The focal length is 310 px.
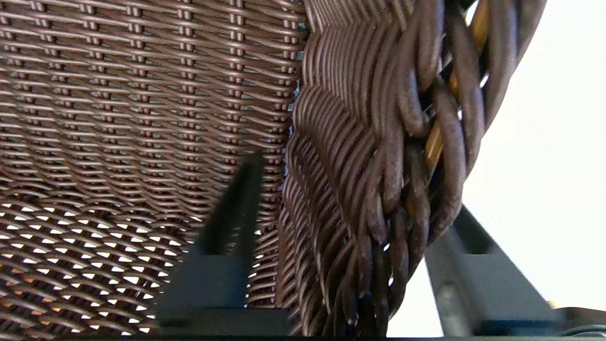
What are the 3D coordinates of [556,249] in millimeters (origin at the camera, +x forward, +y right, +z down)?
(284, 237, 74)

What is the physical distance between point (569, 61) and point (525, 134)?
0.186 feet

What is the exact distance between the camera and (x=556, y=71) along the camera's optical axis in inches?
8.76

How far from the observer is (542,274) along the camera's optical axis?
0.299 metres

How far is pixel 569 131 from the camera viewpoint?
238mm

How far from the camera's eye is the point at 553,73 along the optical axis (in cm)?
22.3

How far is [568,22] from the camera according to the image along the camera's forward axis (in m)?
0.209

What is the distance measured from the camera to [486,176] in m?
0.260

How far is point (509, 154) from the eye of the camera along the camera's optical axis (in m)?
0.250

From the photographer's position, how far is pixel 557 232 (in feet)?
0.903

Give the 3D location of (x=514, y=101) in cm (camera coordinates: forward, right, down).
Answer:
(23.3, 16.1, -5.3)

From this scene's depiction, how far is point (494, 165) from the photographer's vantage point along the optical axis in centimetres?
25.5

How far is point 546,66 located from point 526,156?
70 mm

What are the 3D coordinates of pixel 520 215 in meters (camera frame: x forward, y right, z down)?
(0.272, 0.194, 0.041)

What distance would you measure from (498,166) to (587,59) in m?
0.092
